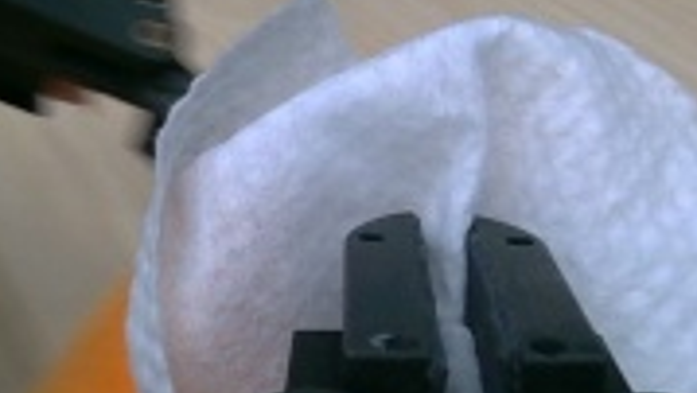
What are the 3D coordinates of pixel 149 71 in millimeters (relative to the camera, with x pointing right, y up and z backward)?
(-32, 20, -139)

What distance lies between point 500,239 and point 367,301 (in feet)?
0.076

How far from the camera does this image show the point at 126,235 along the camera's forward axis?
0.919 ft

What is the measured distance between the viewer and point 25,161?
0.305 meters

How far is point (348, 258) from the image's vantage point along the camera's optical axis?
0.307ft

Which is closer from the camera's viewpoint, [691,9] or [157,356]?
[157,356]

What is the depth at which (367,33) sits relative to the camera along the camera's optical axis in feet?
1.203

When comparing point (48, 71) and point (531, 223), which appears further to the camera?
point (48, 71)

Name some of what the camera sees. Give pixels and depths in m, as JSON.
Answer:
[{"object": "white wipe", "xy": [543, 180], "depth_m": 0.127}]

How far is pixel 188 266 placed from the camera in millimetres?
115

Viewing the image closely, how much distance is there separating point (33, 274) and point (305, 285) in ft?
0.586

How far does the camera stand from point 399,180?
0.122 m

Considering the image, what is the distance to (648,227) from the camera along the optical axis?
0.124m

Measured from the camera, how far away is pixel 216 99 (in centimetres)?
12.7

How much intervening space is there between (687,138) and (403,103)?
0.049 m

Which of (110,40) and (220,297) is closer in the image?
(220,297)

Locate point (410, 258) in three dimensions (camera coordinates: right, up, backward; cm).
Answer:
(0.7, -0.7, -9.3)

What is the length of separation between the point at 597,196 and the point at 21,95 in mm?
117
